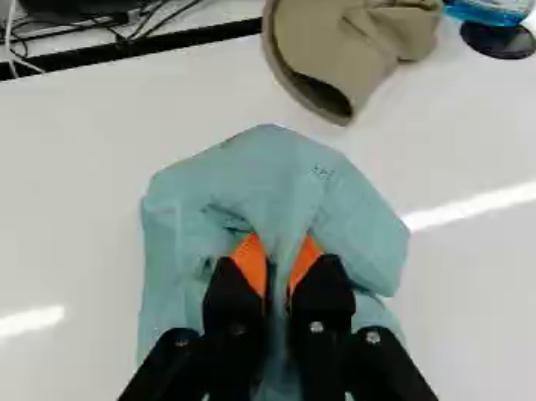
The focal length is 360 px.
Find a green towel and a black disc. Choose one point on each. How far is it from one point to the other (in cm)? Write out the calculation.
Green towel: pixel (200, 214), depth ≈ 18.0 cm
Black disc: pixel (506, 43), depth ≈ 43.5 cm
Difference across the image ≈ 36.6 cm
Depth difference = 43.5 - 18.0 = 25.5 cm
Total distance = sqrt(difference across the image^2 + depth difference^2) = sqrt(36.6^2 + 25.5^2) = 44.6 cm
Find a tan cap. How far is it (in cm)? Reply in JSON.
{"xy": [353, 9], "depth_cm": 41.7}
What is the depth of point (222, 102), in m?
0.384
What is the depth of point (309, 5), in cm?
45.0
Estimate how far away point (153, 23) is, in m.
0.455
